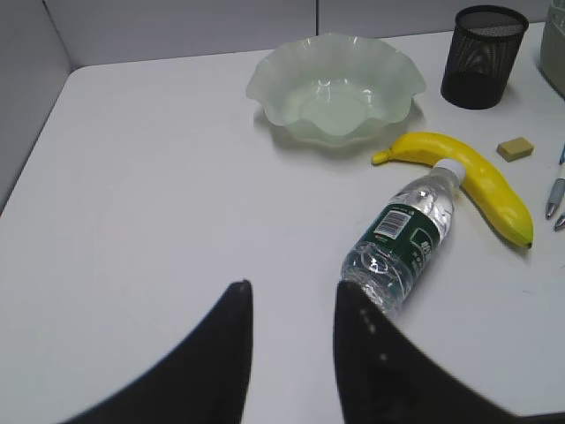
Query: In which direction and by how much should the end effector translate sideways to align with the banana at <481, 176>? [meters] A rough figure will do.
Result: 0.19 m to the right
Query: How far to go forward till I'm level with the banana at <481, 176>? [meters] A rough figure will do.
Result: About 0.32 m
